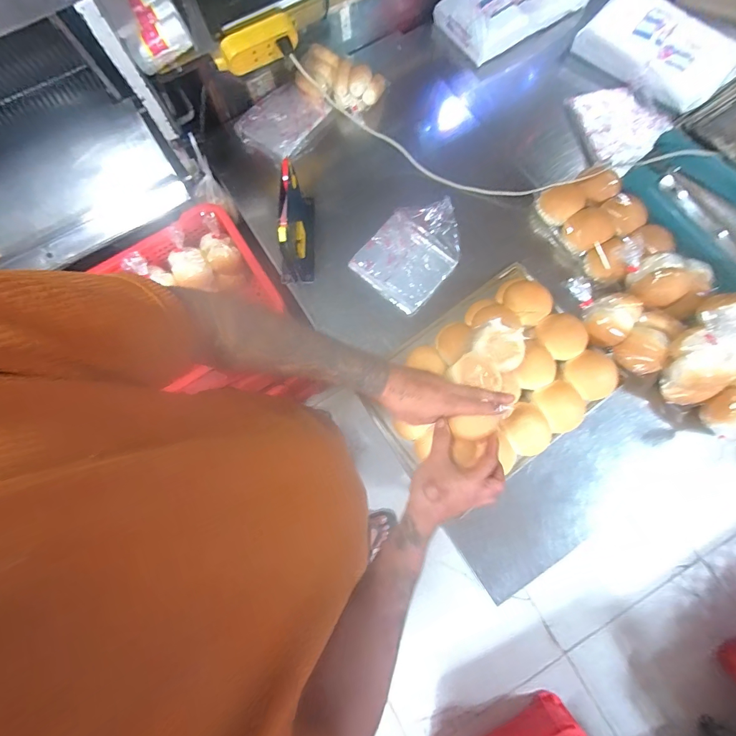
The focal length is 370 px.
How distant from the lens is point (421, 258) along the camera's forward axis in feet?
2.597

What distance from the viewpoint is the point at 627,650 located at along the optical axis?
1.253 metres

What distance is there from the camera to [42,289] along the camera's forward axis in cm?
25.0

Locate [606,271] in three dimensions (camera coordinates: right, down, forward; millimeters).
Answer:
(485, -197, 743)

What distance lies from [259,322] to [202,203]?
618mm

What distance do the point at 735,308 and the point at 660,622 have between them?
1.234m

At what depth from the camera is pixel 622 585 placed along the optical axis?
54.18 inches

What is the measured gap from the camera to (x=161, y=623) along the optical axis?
204mm

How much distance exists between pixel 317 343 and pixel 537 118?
2.985ft

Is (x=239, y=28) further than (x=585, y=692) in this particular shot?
No

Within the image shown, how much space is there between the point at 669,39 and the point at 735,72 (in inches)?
6.70

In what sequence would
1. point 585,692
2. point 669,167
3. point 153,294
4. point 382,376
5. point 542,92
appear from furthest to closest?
point 585,692 → point 542,92 → point 669,167 → point 382,376 → point 153,294

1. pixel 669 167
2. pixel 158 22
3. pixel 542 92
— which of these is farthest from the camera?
pixel 542 92

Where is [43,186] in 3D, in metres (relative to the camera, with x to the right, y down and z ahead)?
(-0.705, -0.396, 0.794)

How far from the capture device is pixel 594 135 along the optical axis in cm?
84.0

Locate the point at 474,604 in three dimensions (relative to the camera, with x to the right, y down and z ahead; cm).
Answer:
(37.7, 83.3, 128.5)

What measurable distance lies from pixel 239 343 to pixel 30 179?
31.76 inches

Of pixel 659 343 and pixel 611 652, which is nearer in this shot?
pixel 659 343

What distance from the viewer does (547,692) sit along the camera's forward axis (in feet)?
3.967

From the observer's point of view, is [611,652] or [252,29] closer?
[252,29]

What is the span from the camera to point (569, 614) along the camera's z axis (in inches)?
54.11

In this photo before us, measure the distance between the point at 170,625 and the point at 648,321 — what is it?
836 mm

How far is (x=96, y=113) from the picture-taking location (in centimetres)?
78.1
